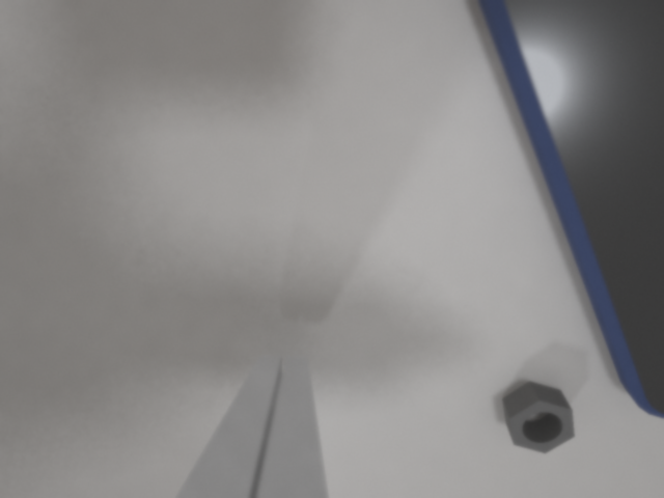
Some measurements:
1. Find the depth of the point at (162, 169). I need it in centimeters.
9.3 centimeters
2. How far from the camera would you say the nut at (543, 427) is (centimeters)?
10.7 centimeters
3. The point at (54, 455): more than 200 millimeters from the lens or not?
No
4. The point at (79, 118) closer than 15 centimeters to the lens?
Yes
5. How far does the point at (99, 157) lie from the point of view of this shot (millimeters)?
93 millimeters
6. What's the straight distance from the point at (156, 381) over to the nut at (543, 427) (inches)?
3.5 inches
